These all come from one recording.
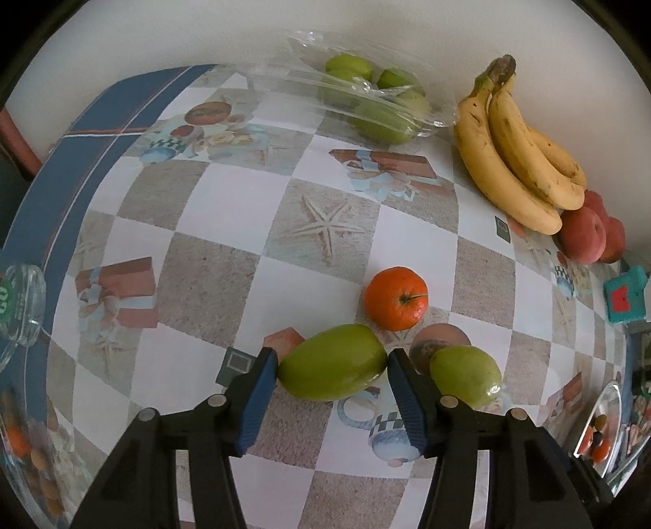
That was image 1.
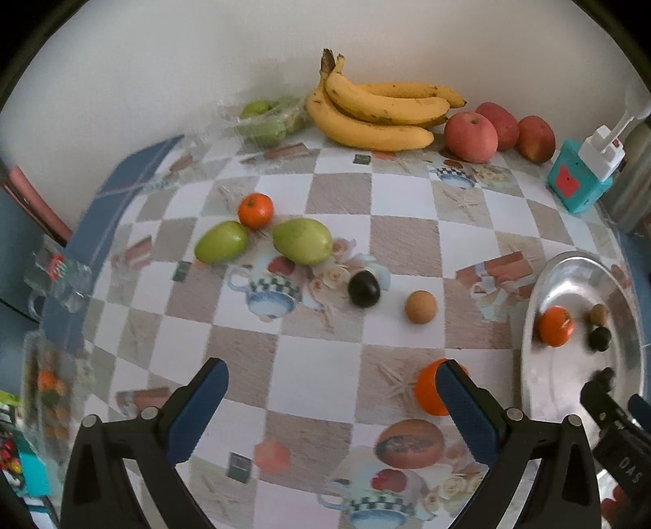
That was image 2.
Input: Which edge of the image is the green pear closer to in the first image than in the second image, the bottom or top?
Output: bottom
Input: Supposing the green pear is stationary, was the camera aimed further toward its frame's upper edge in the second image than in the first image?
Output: no
